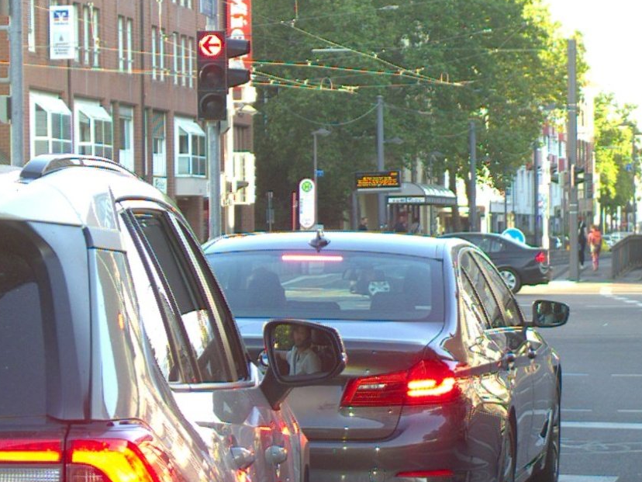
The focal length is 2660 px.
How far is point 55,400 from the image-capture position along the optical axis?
4.42 meters

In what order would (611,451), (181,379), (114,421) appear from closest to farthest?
(114,421), (181,379), (611,451)

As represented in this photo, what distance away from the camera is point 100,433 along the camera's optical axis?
4366 millimetres

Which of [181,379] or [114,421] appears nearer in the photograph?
[114,421]

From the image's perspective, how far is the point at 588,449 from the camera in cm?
1767

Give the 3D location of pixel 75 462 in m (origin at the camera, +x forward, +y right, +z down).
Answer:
(4.37, -0.40, 0.36)

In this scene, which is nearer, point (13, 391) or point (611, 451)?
point (13, 391)

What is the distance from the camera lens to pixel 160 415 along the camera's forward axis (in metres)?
4.60

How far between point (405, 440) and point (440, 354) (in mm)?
398

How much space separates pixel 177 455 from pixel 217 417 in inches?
32.5

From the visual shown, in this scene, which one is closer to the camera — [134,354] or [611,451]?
[134,354]

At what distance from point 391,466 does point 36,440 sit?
666 cm

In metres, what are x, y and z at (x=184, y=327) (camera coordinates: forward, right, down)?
(5.51, -0.28, 0.18)

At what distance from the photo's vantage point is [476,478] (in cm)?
1101

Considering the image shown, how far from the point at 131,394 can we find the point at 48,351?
0.53 ft

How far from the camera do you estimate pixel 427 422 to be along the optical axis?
1098 cm

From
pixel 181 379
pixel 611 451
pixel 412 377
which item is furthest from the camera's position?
pixel 611 451

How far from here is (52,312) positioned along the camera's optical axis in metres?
4.53

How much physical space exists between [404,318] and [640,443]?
24.0 ft

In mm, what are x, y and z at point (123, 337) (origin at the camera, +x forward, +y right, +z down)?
(4673, -347, 168)

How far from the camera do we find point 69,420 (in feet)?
13.9

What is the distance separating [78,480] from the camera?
14.0 ft

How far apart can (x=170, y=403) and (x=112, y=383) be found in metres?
0.25
